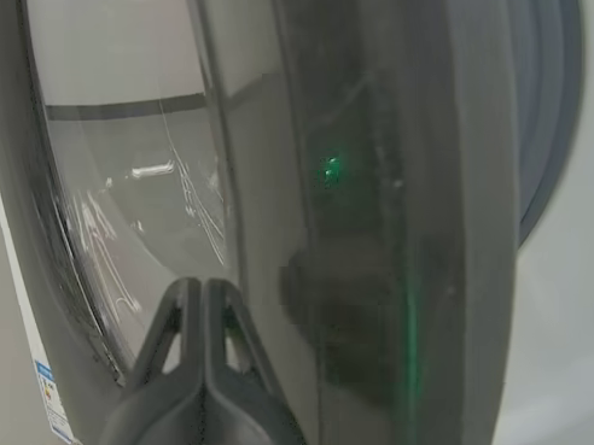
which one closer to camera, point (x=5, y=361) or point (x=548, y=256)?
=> point (x=548, y=256)
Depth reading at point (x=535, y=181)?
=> approximately 0.271 m
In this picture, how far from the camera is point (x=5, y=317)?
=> approximately 0.820 m
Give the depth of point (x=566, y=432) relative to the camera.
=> approximately 0.293 m
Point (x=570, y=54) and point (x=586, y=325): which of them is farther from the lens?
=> point (x=586, y=325)
